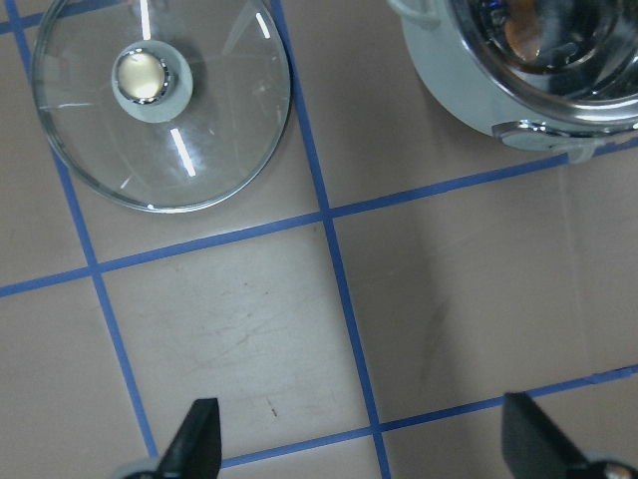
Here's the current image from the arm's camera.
Between the surface at column 239, row 352 and the pot at pixel column 478, row 91, the one that lies farther from the camera is the surface at column 239, row 352.
The lid at pixel column 159, row 99 appears at a camera distance of 0.38 meters.
The estimated depth of the surface at column 170, row 317 from the camera is 0.47 meters.
